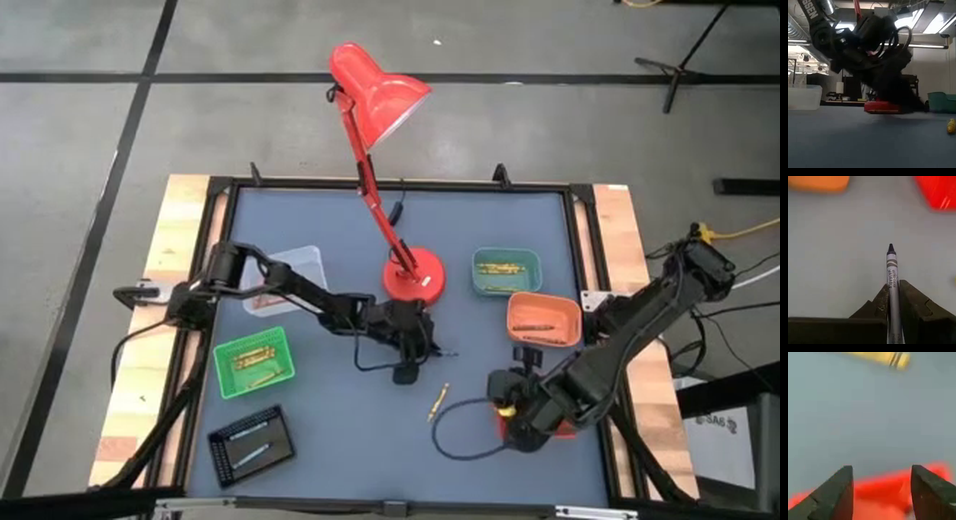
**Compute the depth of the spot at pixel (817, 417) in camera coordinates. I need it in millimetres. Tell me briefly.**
Close to 216 mm.

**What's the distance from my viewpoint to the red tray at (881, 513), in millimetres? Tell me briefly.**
211 mm, roughly.

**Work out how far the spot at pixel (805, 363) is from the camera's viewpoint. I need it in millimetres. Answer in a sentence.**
The camera is 218 mm from the spot at pixel (805, 363).

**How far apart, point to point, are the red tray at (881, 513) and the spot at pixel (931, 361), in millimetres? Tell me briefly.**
Somewhere around 146 mm.

